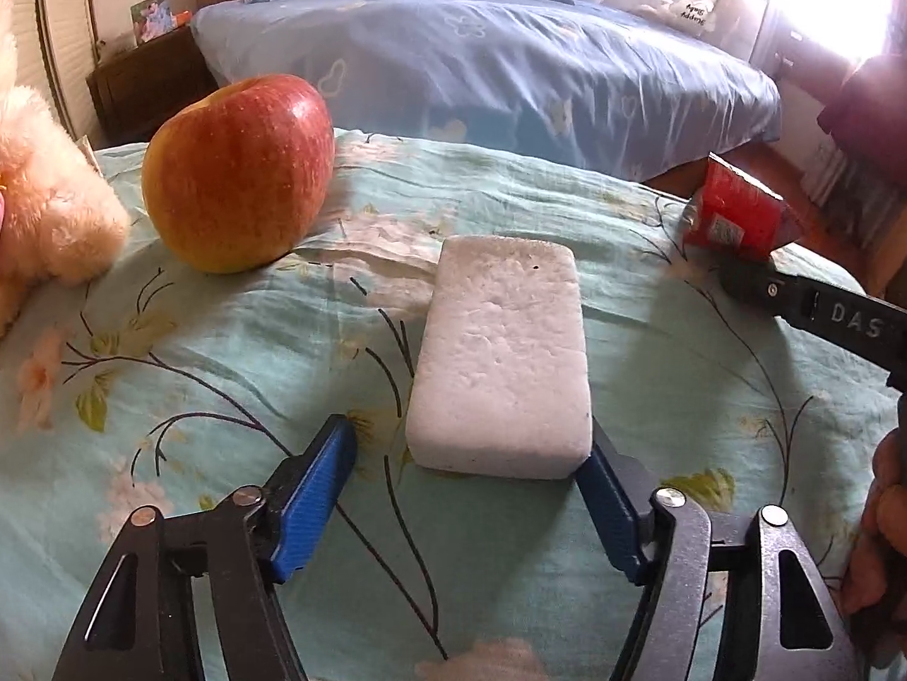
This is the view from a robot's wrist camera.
Input: If the photo were cut vertically halfway between the apple and the white foam block located at column 503, row 348, would the apple be on the right or left piece?
Output: Left
Input: Is the white foam block located at column 503, row 348's center x pixel coordinate less than the apple's?
Output: No
